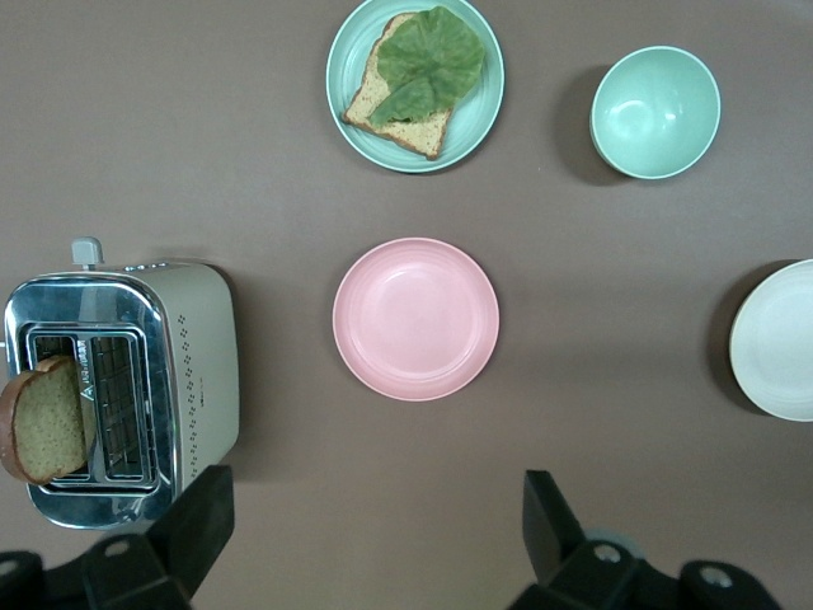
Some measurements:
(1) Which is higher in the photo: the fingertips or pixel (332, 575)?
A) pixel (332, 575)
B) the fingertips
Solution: B
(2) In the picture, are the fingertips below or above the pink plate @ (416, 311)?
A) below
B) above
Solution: A
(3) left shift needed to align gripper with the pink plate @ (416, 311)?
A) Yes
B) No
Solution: B
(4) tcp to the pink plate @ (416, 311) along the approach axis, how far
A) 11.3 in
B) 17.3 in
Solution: B
